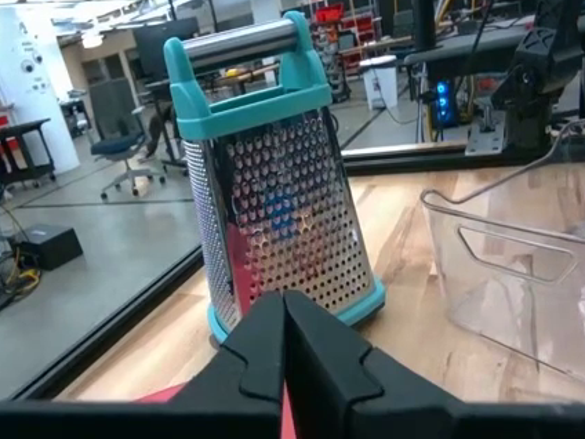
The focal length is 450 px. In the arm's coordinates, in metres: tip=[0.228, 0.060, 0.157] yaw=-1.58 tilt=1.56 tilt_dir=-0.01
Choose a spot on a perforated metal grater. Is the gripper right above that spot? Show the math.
Perforated metal grater: pixel (273, 184)
Where the gripper would land: below the picture
Offset right in the picture ≈ 0.007 m
Offset up in the picture ≈ 0.220 m
Picture right, in the arm's axes = (cos(yaw), sin(yaw)) = (cos(-1.58), sin(-1.58)) = (-0.009, -1.000)
Picture up, in the arm's axes = (-sin(yaw), cos(yaw)) = (1.000, -0.009)
Move = offset right × picture right + offset up × picture up = 0.007 × (-0.009, -1.000) + 0.220 × (1.000, -0.009) = (0.220, -0.009) m
Goal = tip + move = (0.228, 0.060) + (0.220, -0.009) = (0.448, 0.051) m
Length of the move = √(0.220² + (-0.009)²) = 0.220 m
Lined up (within 0.02 m)? 0.220 ≥ 0.02, so no
